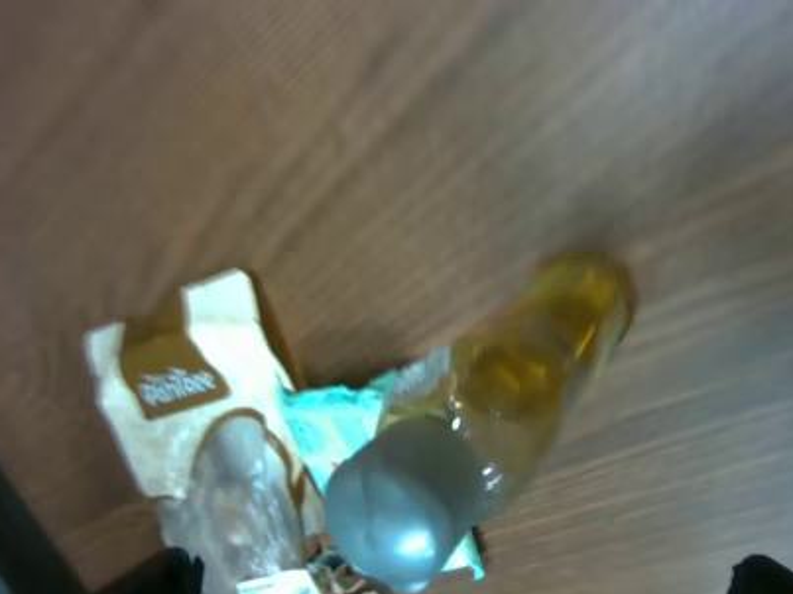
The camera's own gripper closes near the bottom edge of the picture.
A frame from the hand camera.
[request] Measure the sideways offset of the teal packet from the jaws. Answer in centimetres. Format: JSON Positive means left.
[reply] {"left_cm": 7.1}
[request] does the tool need to go right to center on the grey cap
Format: JSON
[reply] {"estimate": false}
[request] Ignoring left-right and up-down, how far ahead of the fingers along the gripper's axis is the teal packet? Answer in centimetres. Format: JSON
[reply] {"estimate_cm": 18.7}
[request] how far ahead along the gripper direction is the bottle
Answer in centimetres. Format: JSON
[reply] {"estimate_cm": 6.0}
